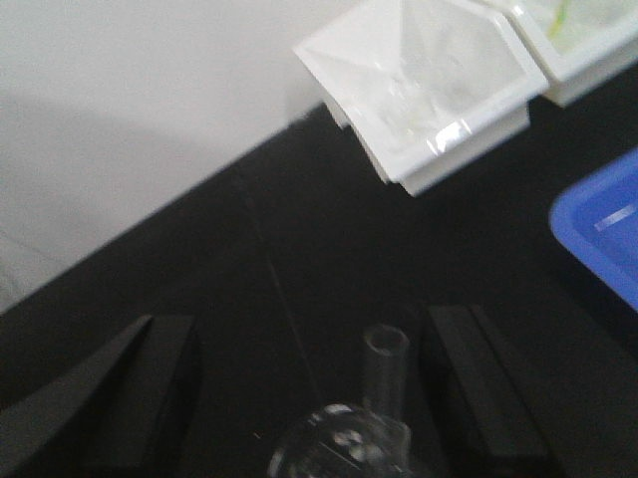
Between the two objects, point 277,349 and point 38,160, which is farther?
point 38,160

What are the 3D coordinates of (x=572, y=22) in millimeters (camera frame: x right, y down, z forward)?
(275, -210, 527)

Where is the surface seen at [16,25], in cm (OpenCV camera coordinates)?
(-32.2, -21.1, 53.1)

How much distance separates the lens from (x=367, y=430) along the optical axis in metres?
0.273

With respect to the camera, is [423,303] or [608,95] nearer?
[423,303]

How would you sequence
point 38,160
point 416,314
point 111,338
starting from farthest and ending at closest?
1. point 38,160
2. point 111,338
3. point 416,314

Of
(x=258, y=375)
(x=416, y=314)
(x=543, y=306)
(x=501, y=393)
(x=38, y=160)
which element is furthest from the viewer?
(x=38, y=160)

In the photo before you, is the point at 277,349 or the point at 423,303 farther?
the point at 277,349

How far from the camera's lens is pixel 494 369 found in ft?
0.297

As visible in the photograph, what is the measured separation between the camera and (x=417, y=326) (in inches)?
15.92

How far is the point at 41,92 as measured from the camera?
0.575m

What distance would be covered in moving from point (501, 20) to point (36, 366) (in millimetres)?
665

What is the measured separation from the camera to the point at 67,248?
0.702 meters

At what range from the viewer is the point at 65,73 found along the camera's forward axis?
0.572 metres

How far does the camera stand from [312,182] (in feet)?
1.958

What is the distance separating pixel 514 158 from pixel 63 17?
0.498 metres

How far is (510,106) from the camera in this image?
16.76 inches

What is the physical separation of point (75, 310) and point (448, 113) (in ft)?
1.794

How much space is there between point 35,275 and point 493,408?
0.765 metres

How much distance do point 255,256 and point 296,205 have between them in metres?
0.078

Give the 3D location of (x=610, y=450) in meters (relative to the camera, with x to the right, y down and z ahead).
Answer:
(0.041, 0.032, 0.068)

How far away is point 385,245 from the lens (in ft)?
1.562

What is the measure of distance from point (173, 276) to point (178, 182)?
0.149 metres
